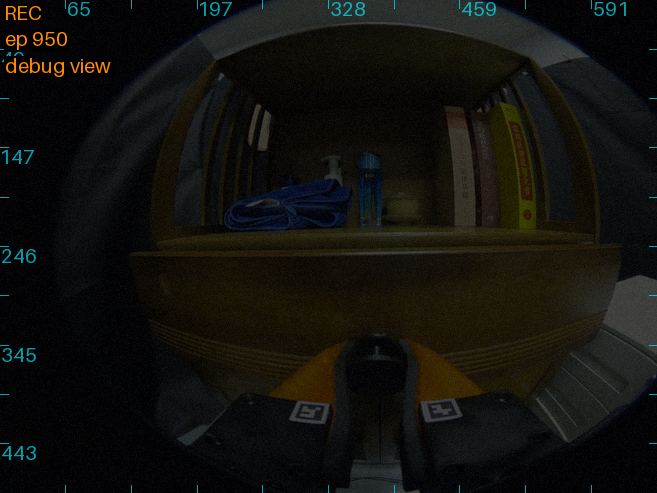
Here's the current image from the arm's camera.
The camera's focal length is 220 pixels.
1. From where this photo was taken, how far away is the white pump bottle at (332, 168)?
0.497 metres
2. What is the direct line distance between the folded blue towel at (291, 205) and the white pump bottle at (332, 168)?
0.261 metres
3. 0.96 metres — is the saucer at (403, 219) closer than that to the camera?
yes
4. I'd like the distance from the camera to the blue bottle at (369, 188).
0.462 metres
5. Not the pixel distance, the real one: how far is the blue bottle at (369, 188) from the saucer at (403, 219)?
0.106 metres
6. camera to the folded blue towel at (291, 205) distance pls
0.289 metres
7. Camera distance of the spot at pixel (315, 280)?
0.145 metres
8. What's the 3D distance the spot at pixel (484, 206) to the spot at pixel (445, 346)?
0.310 metres
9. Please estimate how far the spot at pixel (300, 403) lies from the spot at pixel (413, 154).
0.581 metres
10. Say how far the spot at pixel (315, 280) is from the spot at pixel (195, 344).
0.166 metres
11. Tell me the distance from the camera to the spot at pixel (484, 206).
0.317 metres
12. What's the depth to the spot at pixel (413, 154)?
0.487 metres
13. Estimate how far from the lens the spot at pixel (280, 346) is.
0.159 metres
